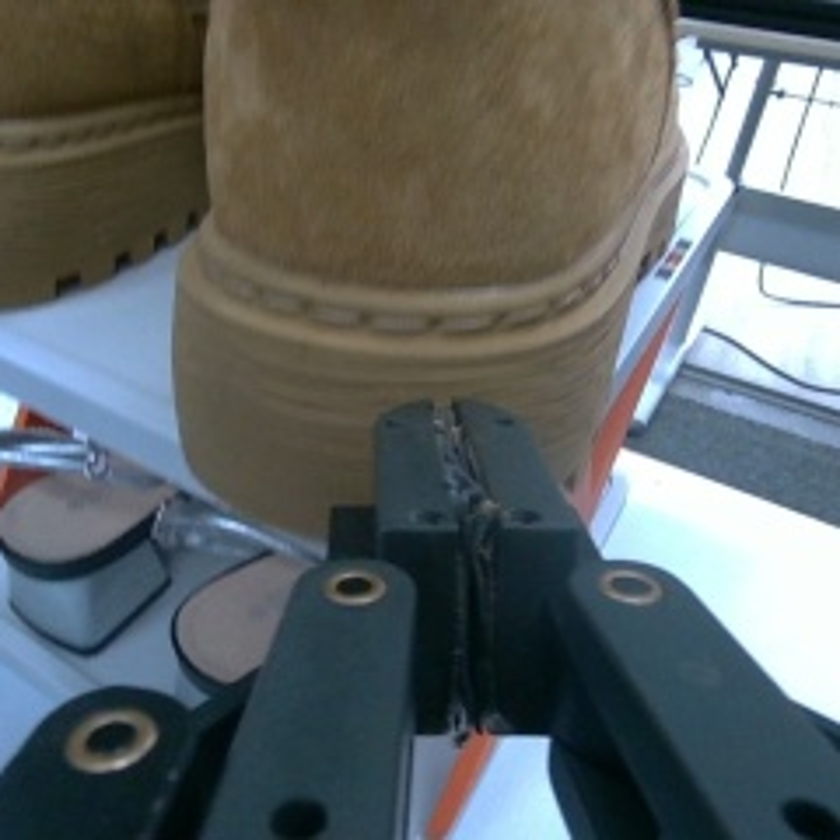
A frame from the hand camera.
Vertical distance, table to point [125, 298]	17cm
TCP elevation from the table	20cm
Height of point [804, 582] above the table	0cm
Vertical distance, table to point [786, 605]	0cm
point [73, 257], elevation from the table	18cm
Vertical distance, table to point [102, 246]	18cm
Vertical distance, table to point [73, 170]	20cm
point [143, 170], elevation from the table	20cm
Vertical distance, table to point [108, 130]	21cm
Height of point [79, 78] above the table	22cm
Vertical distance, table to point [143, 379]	17cm
